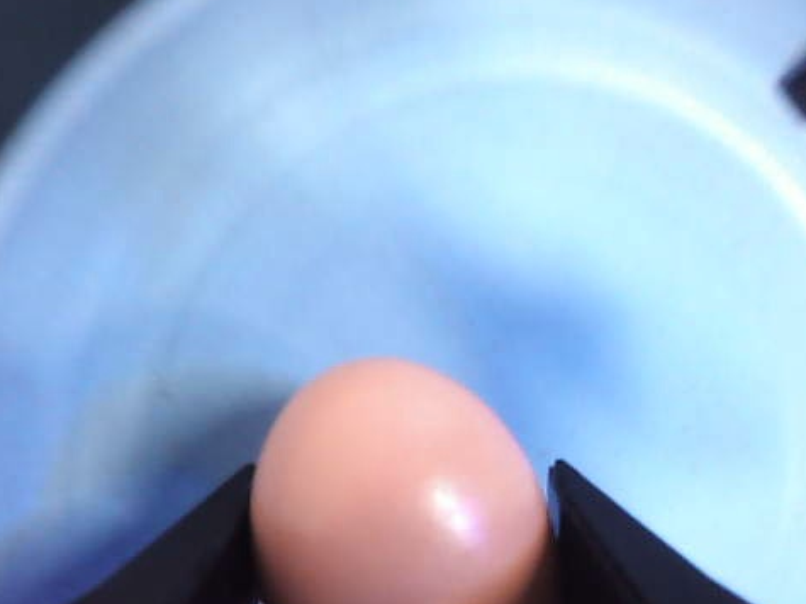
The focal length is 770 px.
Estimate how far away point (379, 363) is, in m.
0.124
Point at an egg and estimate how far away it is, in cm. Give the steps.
Location: (399, 511)
Edges: (253, 535), (549, 528)
Apparent span = √((549 − 253)² + (535 − 528)²) = 296 px
Physical span ≈ 4.2 cm
Depth = focal length × physical span / apparent span = 770 × 4.2 / 296 = 10.9 cm
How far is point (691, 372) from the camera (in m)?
0.169
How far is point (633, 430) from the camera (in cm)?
16.5
